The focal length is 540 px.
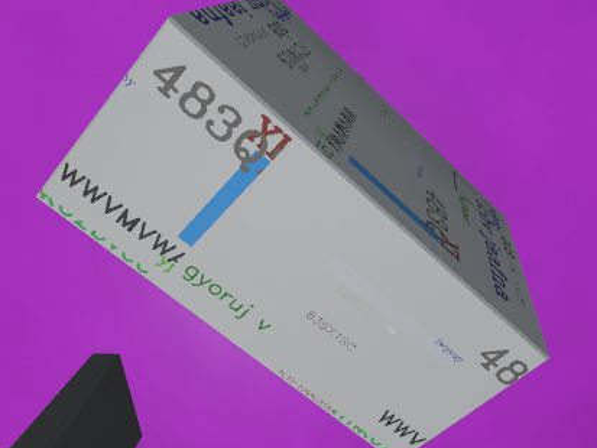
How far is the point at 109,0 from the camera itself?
226 millimetres

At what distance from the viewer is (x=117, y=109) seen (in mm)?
141

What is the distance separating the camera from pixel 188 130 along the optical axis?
0.457 feet

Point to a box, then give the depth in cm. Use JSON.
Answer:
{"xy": [304, 223], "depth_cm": 14.4}

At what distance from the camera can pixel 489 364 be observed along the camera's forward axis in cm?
15.2

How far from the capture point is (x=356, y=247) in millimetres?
144

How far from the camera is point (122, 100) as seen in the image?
0.457ft

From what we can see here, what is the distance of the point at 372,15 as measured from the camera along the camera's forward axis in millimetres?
205

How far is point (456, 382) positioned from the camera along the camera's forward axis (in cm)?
15.7
